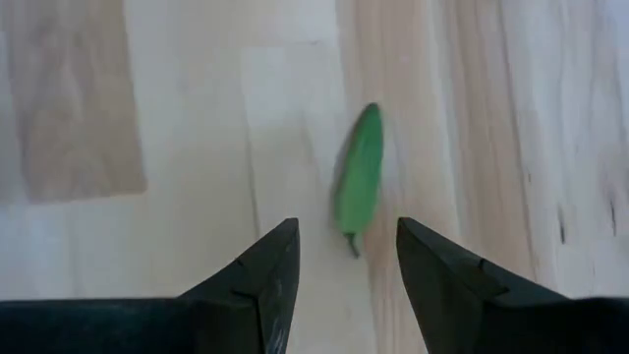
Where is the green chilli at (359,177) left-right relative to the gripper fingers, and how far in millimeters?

right 6

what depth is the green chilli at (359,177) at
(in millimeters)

129

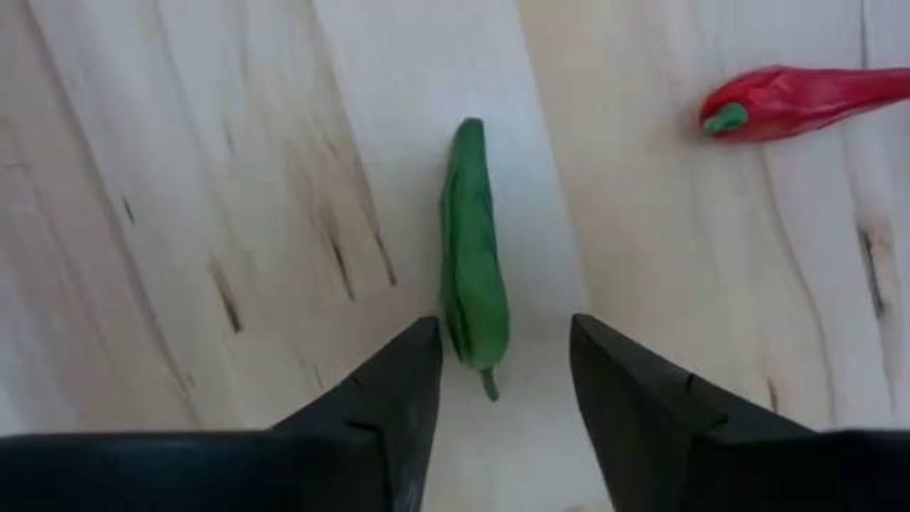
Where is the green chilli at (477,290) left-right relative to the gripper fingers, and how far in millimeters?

left 7

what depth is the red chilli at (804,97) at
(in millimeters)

105

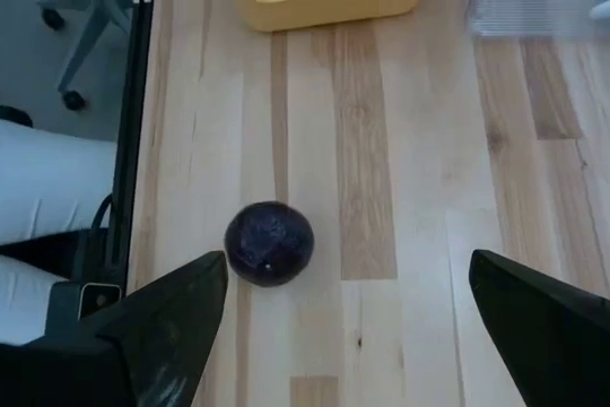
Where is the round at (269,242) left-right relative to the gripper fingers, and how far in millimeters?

left 43

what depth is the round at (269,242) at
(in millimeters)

261

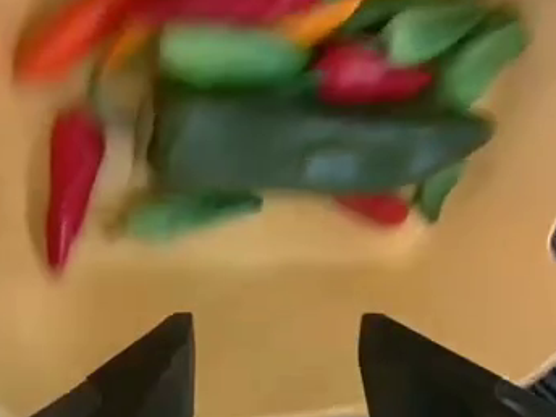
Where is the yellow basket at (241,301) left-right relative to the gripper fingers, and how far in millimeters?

left 6

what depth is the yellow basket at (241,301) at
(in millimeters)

203

